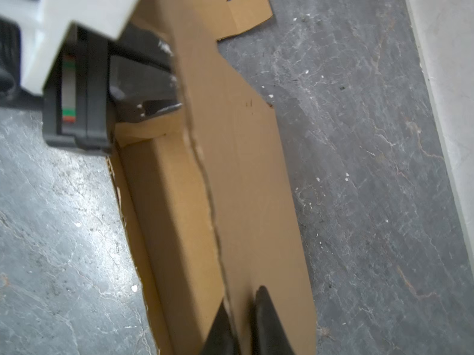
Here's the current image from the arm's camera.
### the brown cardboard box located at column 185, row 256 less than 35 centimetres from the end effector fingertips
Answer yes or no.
yes

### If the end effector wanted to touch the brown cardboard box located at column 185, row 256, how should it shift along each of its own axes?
7.6 centimetres to the left, 10.9 centimetres down and 12.8 centimetres forward

